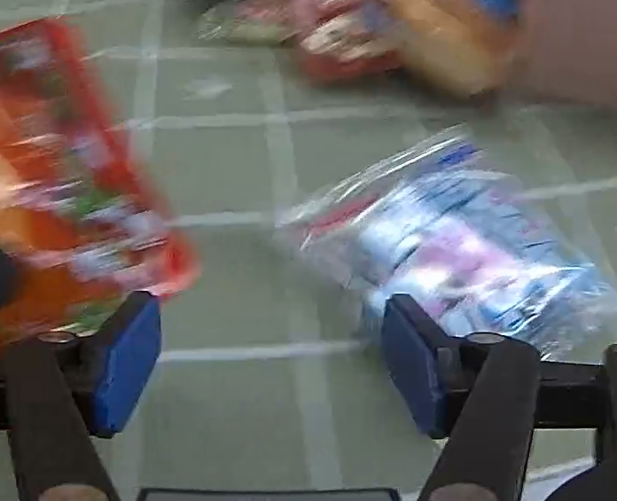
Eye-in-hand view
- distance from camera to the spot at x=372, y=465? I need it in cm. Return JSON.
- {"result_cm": 16.4}
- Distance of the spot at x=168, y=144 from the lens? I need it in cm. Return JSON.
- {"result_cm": 23.5}
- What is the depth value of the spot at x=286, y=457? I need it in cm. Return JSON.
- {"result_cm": 16.5}
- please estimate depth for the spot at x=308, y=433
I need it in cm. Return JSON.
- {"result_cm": 17.0}
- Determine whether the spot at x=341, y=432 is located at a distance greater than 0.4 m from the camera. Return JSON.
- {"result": false}
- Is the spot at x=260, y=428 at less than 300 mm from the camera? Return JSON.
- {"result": true}
